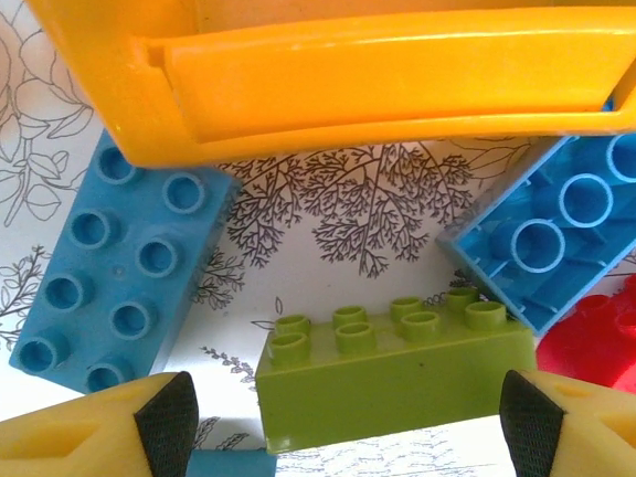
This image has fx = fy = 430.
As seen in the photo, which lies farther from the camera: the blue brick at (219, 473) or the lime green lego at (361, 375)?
blue brick
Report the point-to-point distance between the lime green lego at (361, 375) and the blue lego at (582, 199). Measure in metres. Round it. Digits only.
0.07
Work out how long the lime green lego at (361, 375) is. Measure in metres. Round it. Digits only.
0.06
